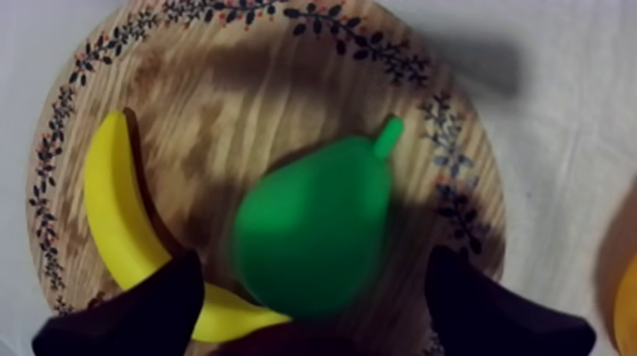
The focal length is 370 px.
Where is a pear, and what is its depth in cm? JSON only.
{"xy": [313, 228], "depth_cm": 13.4}
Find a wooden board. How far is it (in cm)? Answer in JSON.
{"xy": [266, 86], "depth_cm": 18.1}
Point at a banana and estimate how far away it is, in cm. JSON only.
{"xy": [114, 219], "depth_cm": 16.3}
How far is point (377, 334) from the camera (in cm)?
18.1
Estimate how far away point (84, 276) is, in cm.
20.3
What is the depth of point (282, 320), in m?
0.180
